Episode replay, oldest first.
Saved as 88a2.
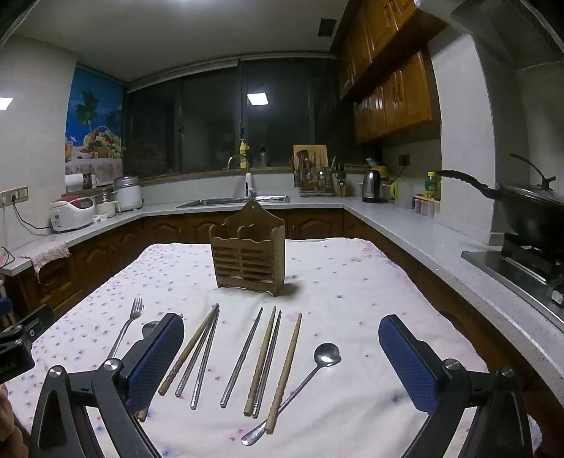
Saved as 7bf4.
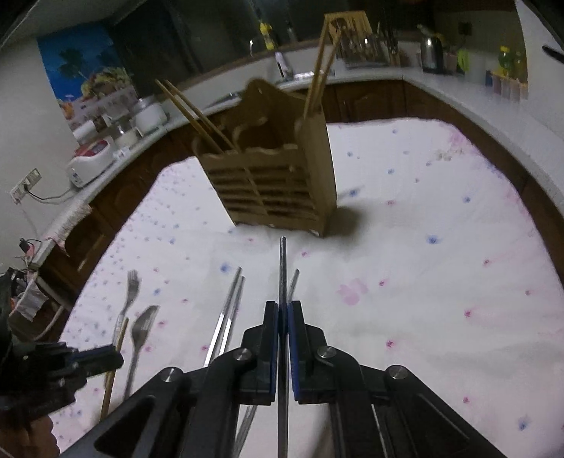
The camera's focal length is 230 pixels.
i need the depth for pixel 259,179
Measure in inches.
Approximately 10.3 in
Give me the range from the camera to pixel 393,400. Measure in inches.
Approximately 1.9 in
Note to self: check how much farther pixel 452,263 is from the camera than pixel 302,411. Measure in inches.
Approximately 2.1 in
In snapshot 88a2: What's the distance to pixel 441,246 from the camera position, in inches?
Approximately 22.4 in
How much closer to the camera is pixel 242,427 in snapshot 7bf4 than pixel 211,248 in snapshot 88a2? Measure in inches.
13.7 in
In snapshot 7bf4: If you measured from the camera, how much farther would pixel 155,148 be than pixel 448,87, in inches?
Approximately 26.7 in
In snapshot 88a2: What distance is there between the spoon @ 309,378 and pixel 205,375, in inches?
Approximately 5.4 in
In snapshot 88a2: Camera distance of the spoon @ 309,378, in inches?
Approximately 9.8 in
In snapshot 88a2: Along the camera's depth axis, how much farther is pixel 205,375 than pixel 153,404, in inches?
Approximately 2.4 in
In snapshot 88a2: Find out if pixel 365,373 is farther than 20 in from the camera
No
